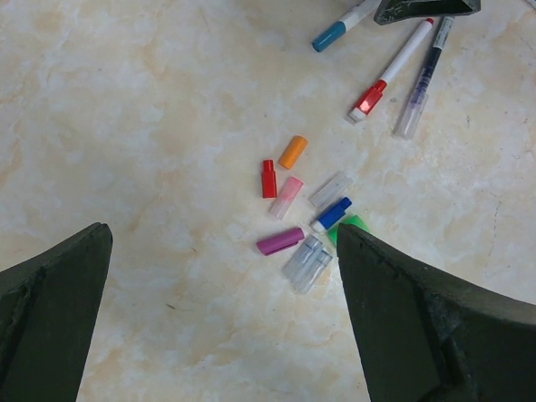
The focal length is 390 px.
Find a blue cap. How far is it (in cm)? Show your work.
Pixel: (336, 29)
Edges: (314, 47), (344, 24)
Size in the image = √((344 − 314)² + (47 − 24)²) = 38 px
Real size ≈ 3.3 cm
Distance from the camera = focal length × real size ÷ size in the image = 390 × 3.3 ÷ 38 = 33.9 cm
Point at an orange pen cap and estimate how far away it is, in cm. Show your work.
Pixel: (297, 145)
Edges: (283, 166), (302, 137)
Size in the image = √((302 − 283)² + (166 − 137)²) = 35 px
Real size ≈ 3.0 cm
Distance from the camera = focal length × real size ÷ size in the image = 390 × 3.0 ÷ 35 = 33.4 cm
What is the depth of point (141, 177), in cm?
36.1
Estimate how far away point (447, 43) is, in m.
0.350
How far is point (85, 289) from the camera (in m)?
0.121
